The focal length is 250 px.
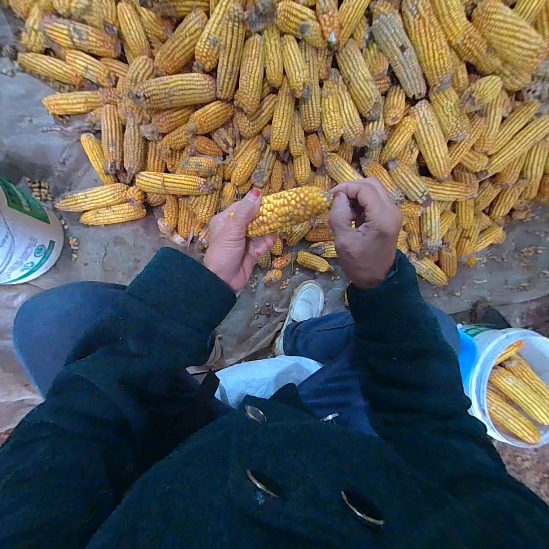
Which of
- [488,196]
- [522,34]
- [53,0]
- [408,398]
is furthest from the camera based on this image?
[488,196]

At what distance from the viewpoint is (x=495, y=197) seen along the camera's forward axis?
752 mm

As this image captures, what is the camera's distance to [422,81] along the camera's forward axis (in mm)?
550

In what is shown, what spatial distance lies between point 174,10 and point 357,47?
38.6 centimetres

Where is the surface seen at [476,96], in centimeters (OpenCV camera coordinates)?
(39.5, -34.9, 48.9)

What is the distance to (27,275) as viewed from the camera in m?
0.576

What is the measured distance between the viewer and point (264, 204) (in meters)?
0.283

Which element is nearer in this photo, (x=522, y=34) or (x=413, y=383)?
(x=413, y=383)

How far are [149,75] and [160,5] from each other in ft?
0.379

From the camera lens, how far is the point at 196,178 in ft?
1.922

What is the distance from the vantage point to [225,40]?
0.499 meters

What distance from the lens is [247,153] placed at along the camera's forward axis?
625 millimetres

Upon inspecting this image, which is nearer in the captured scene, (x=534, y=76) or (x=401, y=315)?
(x=401, y=315)

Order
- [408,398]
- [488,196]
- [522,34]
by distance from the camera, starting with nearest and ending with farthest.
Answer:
[408,398] → [522,34] → [488,196]

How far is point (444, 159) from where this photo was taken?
59.5cm

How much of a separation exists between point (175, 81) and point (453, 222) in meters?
0.825

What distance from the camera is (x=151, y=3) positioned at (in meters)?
0.469

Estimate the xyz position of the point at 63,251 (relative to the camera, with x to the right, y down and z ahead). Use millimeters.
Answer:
(-532, -59, 630)

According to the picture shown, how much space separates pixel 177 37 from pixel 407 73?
0.494m

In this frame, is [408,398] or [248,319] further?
[248,319]

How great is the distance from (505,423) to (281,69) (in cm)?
95.0

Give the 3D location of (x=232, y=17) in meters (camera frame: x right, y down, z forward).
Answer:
(-0.080, -0.489, 0.474)

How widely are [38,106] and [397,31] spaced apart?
0.845m
